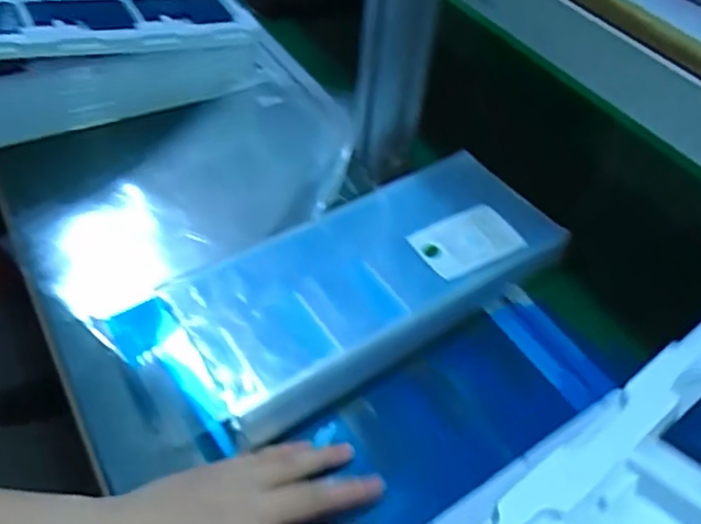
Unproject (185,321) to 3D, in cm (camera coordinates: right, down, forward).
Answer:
(-11.1, 4.0, 42.9)

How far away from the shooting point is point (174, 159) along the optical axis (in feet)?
2.023

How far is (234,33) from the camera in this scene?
0.638 metres

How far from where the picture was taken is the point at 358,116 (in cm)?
57.8

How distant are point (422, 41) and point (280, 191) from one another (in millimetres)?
188

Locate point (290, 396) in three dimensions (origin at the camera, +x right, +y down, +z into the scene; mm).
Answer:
(-38, 85, 403)

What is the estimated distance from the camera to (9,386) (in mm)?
1199

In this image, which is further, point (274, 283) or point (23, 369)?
point (23, 369)

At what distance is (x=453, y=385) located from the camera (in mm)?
511

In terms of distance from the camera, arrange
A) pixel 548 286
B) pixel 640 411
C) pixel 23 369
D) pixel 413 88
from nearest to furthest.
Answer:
pixel 640 411 < pixel 413 88 < pixel 548 286 < pixel 23 369

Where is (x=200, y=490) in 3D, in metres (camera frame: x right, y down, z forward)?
(-0.087, 0.132, 0.368)

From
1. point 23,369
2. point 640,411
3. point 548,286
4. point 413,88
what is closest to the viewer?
point 640,411

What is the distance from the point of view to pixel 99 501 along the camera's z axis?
0.358 meters

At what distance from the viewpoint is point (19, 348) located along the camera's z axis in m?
1.234

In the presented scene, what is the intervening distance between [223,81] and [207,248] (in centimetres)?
21.6

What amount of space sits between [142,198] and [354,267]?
216 mm

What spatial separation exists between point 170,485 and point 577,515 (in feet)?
0.857

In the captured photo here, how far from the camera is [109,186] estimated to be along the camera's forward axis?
0.581 meters

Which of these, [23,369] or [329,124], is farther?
[23,369]

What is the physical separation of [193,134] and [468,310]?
333mm

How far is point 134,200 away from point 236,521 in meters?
0.324

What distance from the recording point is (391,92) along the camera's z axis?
550mm

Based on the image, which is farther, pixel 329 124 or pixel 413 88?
pixel 329 124
